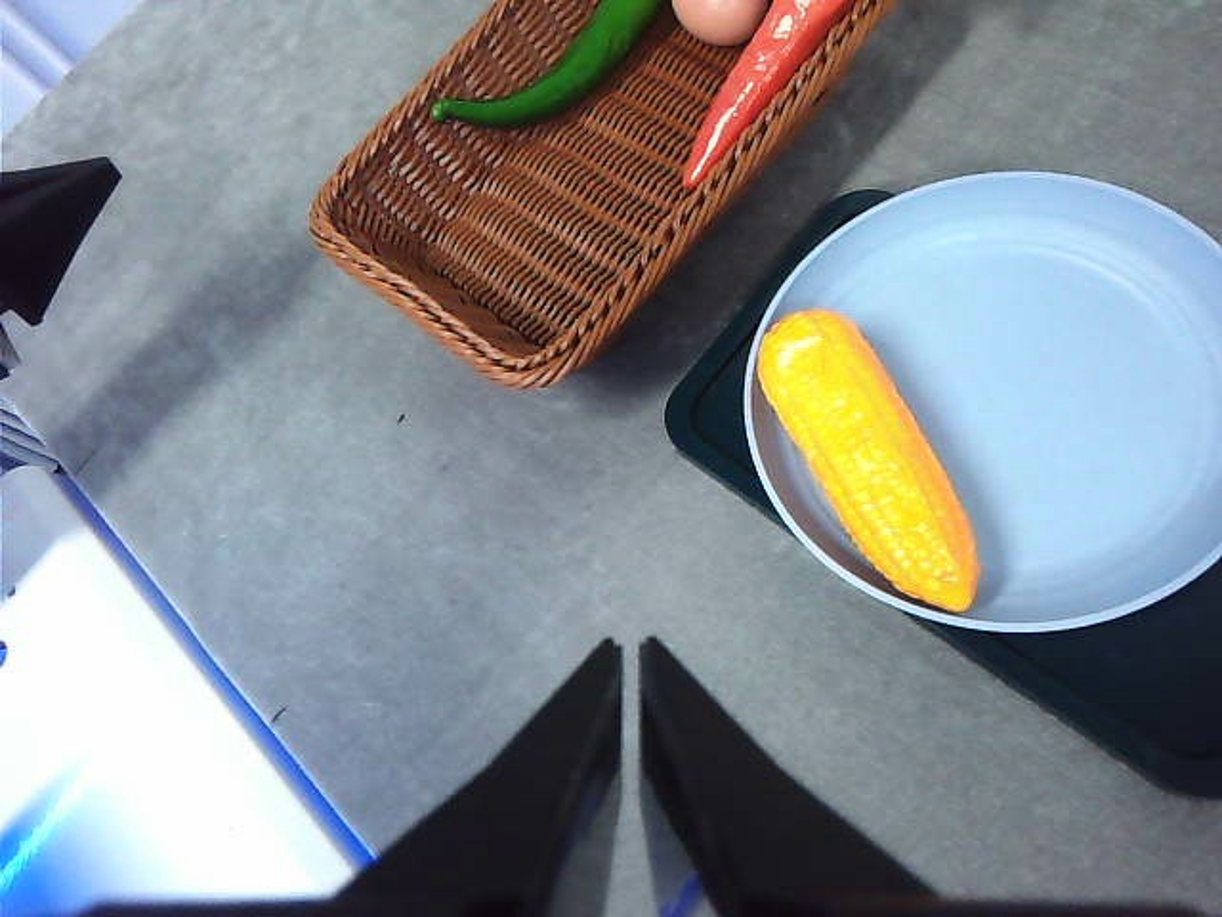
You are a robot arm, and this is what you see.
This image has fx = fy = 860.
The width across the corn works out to 41 mm.
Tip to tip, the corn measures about 132 mm.
